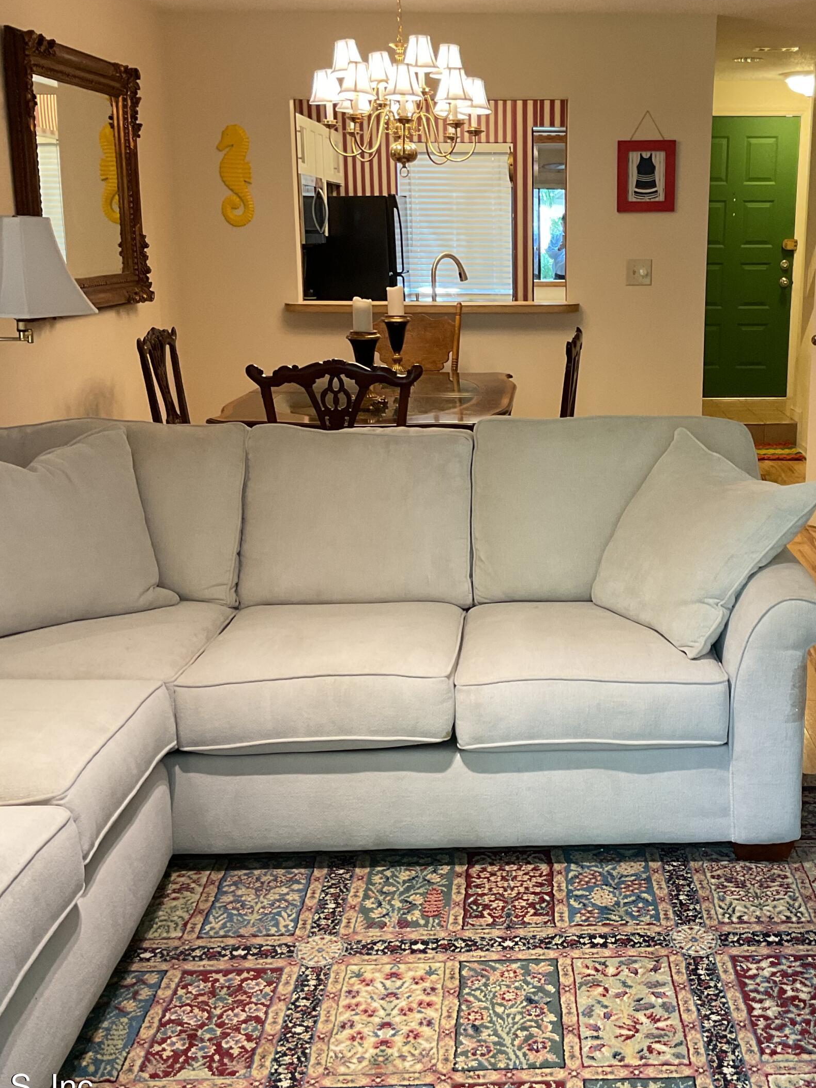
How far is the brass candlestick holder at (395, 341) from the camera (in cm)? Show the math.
Edges: (404, 314), (395, 369)
Actual span ≈ 24.4 cm
Span in the image = √((404 − 395)² + (369 − 314)²) = 56 px
Focal length ≈ 1300 px
Depth = focal length × actual span / span in the image = 1300 × 24.4 / 56 = 566.4 cm
